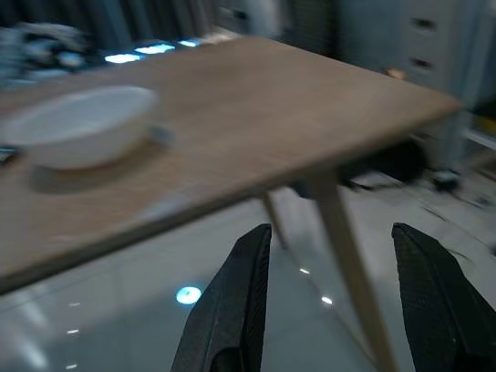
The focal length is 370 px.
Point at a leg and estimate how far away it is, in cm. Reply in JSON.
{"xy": [351, 284], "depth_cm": 62.1}
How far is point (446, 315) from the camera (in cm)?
7.3
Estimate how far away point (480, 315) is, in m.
0.071
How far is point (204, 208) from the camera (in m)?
0.363
